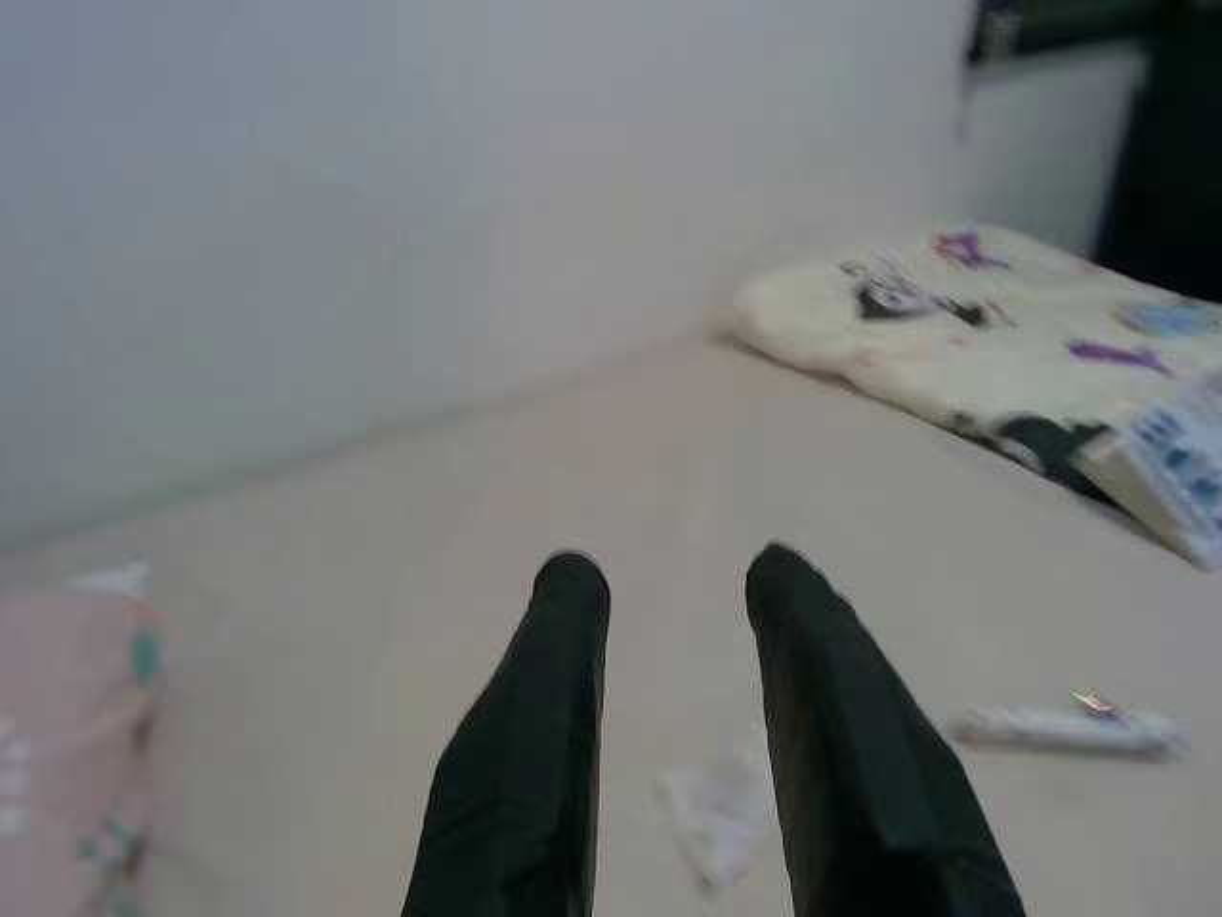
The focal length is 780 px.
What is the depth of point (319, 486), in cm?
85.5
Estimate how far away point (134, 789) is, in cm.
50.0
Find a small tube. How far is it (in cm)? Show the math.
Pixel: (1062, 723)
Opposite edges: (949, 727), (1180, 736)
Size in pixels = sqrt((1180 - 949)**2 + (736 - 727)**2) = 231 px
Physical size ~ 15.3 cm
Distance from the camera = focal length * physical size / size in pixels = 780 * 15.3 / 231 = 51.7 cm
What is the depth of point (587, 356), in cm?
104.9
